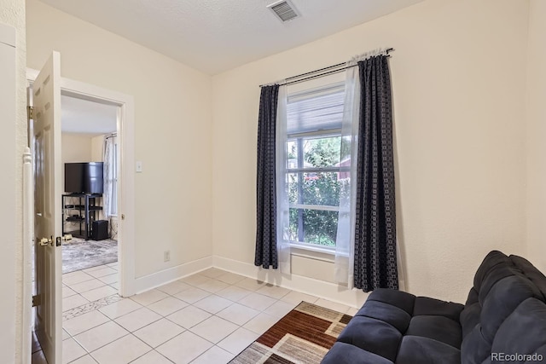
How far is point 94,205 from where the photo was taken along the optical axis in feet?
20.3

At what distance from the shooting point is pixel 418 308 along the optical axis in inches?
64.4

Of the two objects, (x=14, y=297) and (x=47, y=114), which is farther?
(x=47, y=114)

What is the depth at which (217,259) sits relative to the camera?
363 cm

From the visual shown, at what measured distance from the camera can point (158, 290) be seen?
9.55ft

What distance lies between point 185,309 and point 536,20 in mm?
3503

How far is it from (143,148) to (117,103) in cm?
52

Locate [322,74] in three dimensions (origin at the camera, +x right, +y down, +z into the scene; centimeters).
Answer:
(51, -111, 267)

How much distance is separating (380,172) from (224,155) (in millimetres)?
2062

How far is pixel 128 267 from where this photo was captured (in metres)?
2.74

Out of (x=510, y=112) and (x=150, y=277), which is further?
(x=150, y=277)

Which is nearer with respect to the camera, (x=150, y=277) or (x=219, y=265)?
(x=150, y=277)

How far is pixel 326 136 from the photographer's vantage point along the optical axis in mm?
2777

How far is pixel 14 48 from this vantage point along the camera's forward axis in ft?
3.44

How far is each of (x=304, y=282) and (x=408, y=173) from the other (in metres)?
1.56

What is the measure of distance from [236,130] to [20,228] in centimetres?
250

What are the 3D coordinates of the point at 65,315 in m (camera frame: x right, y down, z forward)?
(-1.91, 1.23, 2.37)

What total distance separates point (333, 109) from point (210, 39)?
1.49 meters

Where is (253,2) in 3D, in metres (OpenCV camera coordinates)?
(-0.16, -1.49, 2.14)

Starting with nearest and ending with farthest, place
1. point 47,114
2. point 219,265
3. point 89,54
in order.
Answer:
1. point 47,114
2. point 89,54
3. point 219,265

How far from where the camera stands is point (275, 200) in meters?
2.89

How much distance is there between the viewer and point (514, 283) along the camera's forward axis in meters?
1.04

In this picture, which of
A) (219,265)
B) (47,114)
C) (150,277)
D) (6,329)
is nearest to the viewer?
(6,329)
